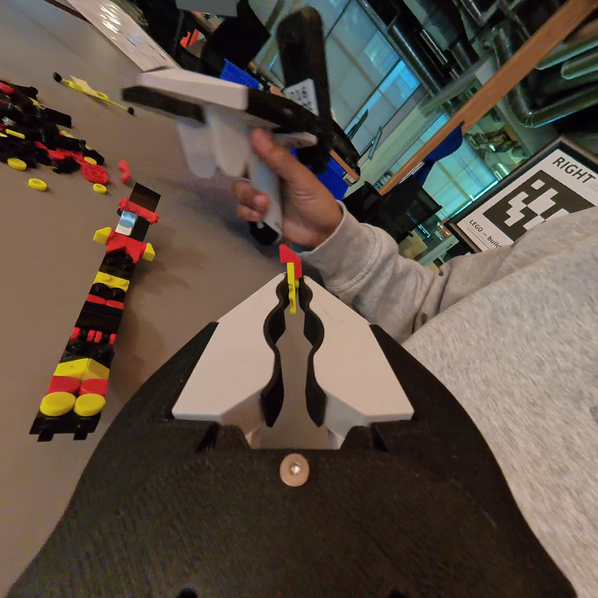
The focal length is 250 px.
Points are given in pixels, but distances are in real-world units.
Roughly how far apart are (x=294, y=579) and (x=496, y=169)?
6.605m

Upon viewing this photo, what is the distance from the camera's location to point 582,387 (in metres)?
0.179

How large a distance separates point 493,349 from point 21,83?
0.465m

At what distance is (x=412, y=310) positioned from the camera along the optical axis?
351 millimetres

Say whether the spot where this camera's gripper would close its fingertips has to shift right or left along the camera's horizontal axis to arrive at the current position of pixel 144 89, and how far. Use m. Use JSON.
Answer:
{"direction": "left", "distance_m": 0.109}

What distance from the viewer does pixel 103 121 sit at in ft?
0.825

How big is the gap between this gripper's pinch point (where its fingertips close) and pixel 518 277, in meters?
0.252

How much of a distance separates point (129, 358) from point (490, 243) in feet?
2.794

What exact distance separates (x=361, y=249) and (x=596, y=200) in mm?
682

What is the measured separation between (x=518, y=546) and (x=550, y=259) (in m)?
0.310

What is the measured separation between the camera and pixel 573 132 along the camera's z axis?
294.7 cm

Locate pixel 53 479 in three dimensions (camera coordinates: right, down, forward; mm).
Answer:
(-90, 66, 92)

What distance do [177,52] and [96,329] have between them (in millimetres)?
2668

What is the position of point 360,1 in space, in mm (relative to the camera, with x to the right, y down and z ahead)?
(1100, -5289, 4463)

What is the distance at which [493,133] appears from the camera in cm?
446.5

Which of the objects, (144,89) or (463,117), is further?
(463,117)

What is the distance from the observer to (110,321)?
121mm

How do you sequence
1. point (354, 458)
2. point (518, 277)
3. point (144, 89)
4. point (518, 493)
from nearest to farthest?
1. point (354, 458)
2. point (518, 493)
3. point (144, 89)
4. point (518, 277)

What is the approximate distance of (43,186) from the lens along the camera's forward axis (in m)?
0.159

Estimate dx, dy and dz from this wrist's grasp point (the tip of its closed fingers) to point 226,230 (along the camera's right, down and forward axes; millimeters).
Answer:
(-82, -63, 129)

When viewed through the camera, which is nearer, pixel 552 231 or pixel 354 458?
pixel 354 458

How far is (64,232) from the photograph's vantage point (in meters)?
0.153

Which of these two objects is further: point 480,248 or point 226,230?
point 480,248

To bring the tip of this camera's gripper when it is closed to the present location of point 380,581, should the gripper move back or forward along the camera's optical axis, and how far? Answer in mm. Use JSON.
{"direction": "back", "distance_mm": 115}

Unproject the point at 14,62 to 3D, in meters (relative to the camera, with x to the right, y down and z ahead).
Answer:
(-0.247, -0.206, 0.218)

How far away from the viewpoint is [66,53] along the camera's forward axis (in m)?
0.285

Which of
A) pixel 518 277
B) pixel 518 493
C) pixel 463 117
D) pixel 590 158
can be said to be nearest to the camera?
pixel 518 493
